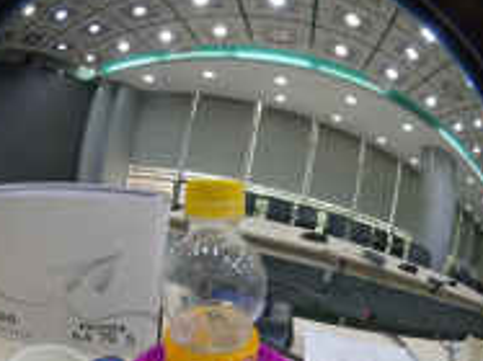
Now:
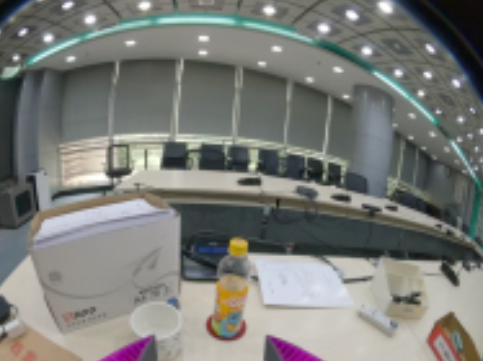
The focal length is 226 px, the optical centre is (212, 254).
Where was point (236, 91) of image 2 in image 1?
[311, 146]
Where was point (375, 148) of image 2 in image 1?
[440, 218]
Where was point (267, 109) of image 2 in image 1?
[340, 170]
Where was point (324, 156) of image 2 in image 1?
[390, 227]
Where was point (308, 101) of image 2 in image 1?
[379, 165]
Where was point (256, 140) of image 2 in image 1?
[326, 202]
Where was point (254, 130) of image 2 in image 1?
[325, 191]
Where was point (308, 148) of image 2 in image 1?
[376, 217]
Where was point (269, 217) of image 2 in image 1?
[329, 284]
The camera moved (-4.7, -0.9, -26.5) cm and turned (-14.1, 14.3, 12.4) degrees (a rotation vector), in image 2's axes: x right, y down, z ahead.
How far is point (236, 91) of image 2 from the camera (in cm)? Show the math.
In image 1: (311, 146)
Lens distortion: too large to triangulate
Estimated depth ~ 413.7 cm
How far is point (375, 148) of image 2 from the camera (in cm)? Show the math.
In image 1: (440, 218)
Lens distortion: too large to triangulate
Estimated depth ~ 311.4 cm
